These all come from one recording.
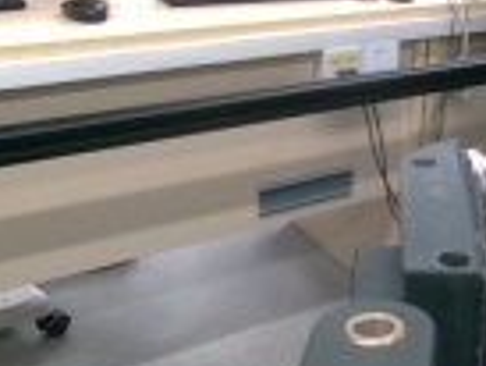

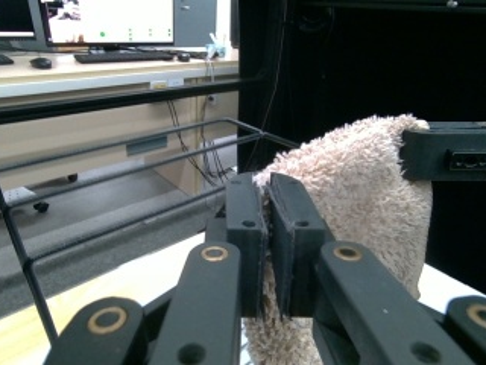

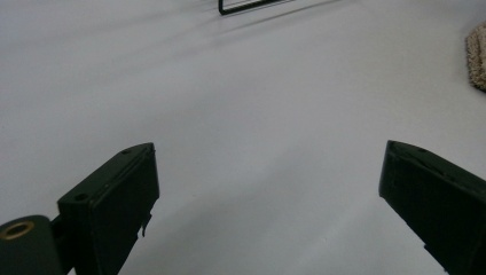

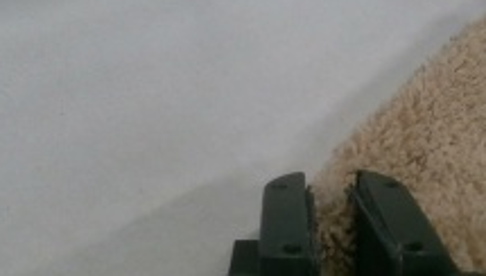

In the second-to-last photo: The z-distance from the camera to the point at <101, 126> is 15 centimeters.
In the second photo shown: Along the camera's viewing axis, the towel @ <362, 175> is 16 centimeters out.
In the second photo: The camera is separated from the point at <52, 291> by 120 centimeters.
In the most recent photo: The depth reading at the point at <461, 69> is 14 centimeters.
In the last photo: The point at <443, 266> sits 7 centimeters from the camera.
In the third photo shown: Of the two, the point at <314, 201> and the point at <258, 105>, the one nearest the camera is the point at <314, 201>.
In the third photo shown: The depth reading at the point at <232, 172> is 15 centimeters.
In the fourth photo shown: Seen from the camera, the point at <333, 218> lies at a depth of 10 centimeters.
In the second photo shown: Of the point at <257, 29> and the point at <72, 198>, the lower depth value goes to the point at <257, 29>.
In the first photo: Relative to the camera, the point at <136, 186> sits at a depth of 141 centimeters.
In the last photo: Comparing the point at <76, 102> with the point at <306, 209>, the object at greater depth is the point at <76, 102>.
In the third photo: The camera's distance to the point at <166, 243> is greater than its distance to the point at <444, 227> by 5 centimeters.
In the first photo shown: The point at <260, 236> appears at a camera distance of 215 centimeters.
